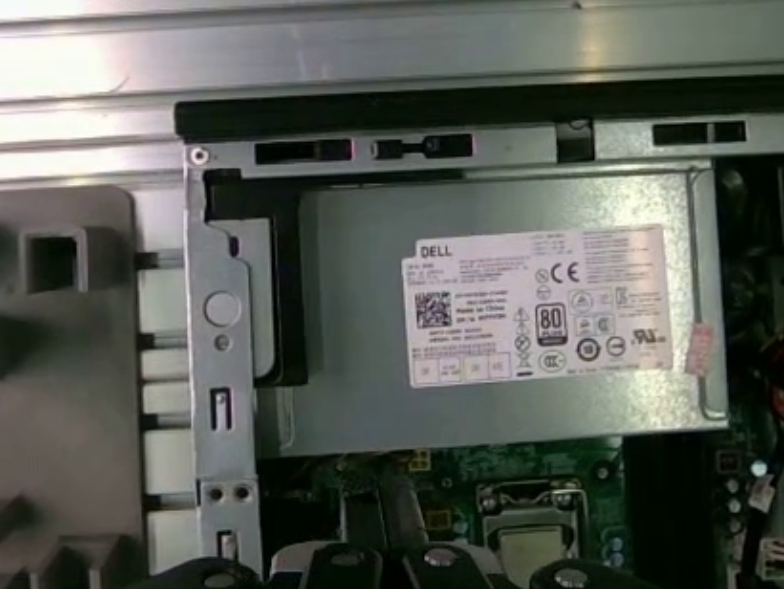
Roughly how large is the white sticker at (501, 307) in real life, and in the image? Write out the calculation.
Actual size ≈ 7.6 cm
Endpoints: (407, 315), (666, 295)
Size in the image = √((666 − 407)² + (315 − 295)²) = 260 px
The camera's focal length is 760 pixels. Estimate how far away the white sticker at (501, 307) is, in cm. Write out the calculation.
Distance = focal length × actual size / size in the image = 760 × 7.6 / 260 = 22.2 cm
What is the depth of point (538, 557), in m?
0.348
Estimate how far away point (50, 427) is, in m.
0.364
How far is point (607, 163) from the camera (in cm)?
21.5
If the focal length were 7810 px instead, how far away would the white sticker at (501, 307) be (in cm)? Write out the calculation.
Distance = focal length × actual size / size in the image = 7810 × 7.6 / 260 = 228.3 cm
